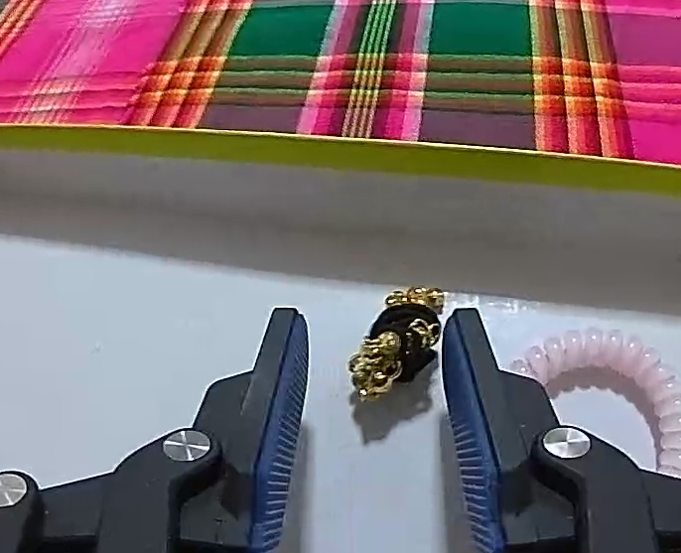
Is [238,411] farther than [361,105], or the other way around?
[361,105]

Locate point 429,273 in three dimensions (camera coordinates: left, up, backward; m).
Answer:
(-0.023, 0.001, -0.156)

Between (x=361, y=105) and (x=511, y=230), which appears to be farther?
(x=361, y=105)

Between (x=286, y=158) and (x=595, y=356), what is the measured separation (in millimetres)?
89

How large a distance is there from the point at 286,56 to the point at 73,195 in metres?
0.09

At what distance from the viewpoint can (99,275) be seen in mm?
173

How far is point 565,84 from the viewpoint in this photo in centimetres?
18.5

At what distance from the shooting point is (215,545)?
0.239ft

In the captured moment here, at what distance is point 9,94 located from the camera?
232 millimetres

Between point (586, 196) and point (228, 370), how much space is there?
97mm

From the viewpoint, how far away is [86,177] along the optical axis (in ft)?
0.57

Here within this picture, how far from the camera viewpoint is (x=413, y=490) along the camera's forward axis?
0.13 m

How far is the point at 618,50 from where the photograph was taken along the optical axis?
189 mm

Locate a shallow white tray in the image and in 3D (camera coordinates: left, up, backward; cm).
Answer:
[336, 167], at (0.1, 2.7, -14.8)

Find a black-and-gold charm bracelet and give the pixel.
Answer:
(393, 354)

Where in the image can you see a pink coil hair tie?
(653, 392)

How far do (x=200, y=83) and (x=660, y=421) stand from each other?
0.18 meters

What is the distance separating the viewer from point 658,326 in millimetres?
139

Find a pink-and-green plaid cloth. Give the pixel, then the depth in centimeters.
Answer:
(475, 25), 20.5 centimeters

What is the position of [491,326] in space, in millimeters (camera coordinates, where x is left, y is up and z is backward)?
(-37, -13, -147)

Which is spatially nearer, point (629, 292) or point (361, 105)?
point (629, 292)
